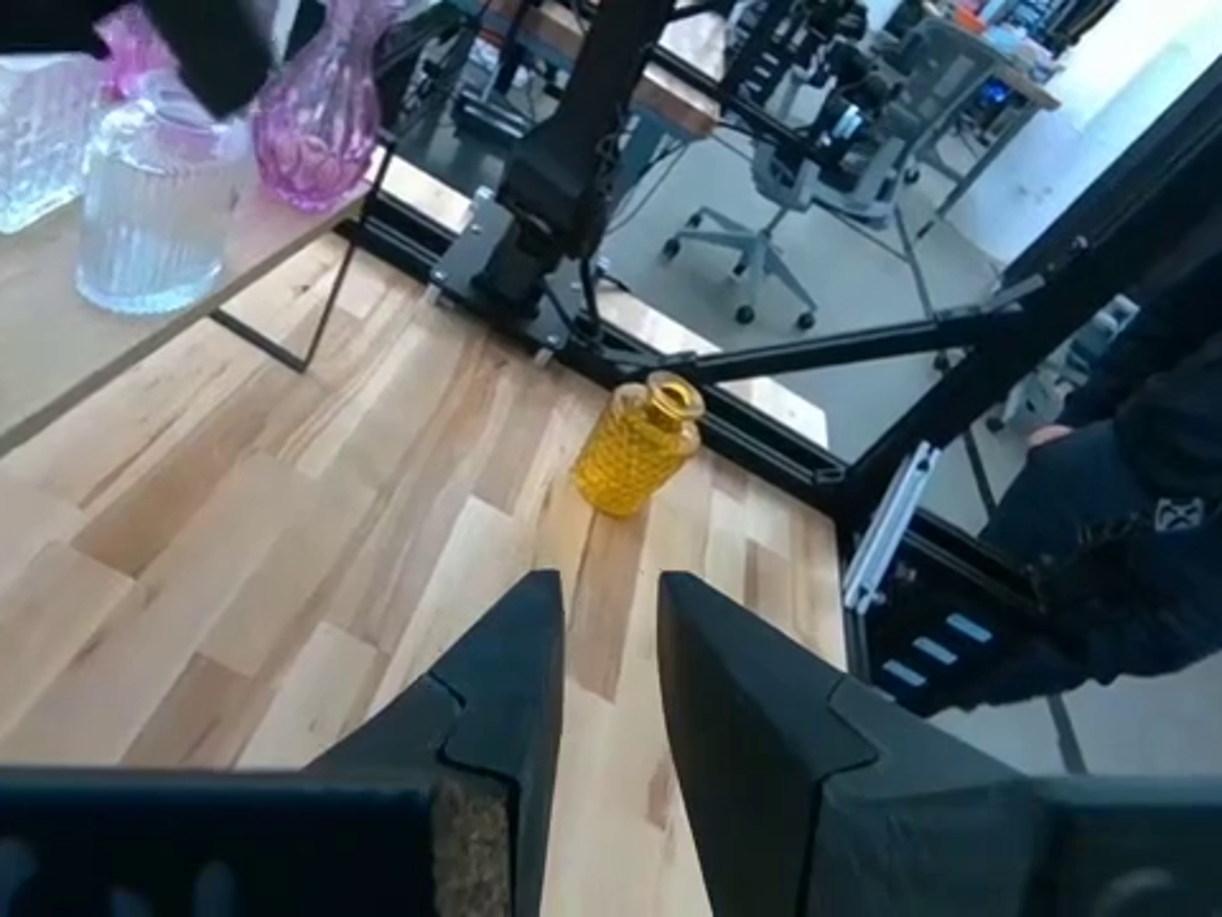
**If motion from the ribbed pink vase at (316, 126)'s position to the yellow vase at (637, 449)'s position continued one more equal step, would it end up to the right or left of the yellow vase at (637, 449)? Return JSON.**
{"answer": "right"}

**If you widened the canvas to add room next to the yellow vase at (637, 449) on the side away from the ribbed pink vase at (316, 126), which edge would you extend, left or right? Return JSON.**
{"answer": "right"}

